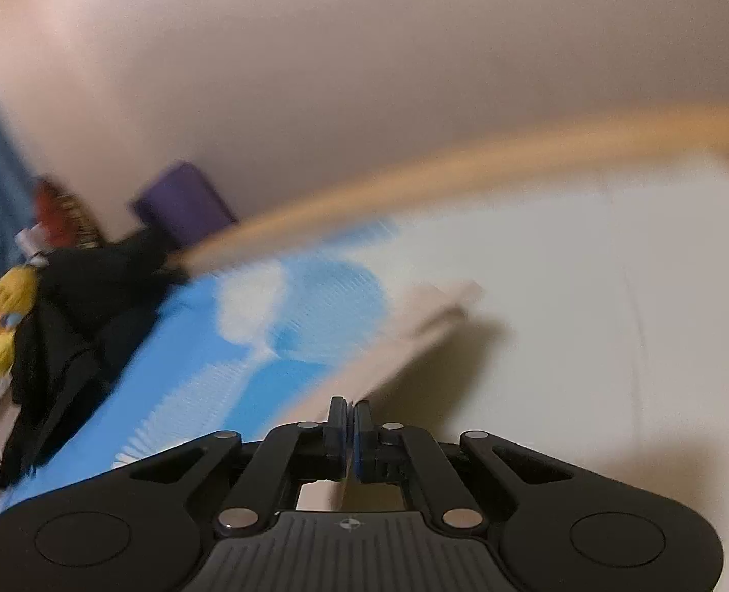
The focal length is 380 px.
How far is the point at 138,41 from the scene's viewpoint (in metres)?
0.773

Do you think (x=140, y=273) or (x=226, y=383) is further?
(x=140, y=273)

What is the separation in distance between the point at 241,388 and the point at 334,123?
66.3cm

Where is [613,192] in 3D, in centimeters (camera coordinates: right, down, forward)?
(22.9, -9.8, 28.8)

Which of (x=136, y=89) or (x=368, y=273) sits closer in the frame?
(x=368, y=273)

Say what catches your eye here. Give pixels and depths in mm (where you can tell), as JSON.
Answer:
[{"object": "beige sleeve", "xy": [406, 344]}, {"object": "black garment", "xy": [75, 333], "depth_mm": 542}]

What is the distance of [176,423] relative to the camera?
36.2 centimetres

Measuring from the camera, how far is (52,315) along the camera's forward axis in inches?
21.38

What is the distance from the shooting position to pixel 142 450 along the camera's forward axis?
355mm

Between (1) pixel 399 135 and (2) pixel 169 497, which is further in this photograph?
(1) pixel 399 135

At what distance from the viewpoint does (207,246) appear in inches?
27.39

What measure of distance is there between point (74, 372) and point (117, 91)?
0.934 m

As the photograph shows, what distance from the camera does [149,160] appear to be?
41.94 inches

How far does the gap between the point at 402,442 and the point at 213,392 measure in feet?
1.083

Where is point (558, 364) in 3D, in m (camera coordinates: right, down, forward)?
(0.116, 0.039, 0.204)

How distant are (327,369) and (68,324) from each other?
22.10 inches

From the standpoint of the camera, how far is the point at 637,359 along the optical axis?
17.5 centimetres

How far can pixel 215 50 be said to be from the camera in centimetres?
75.2
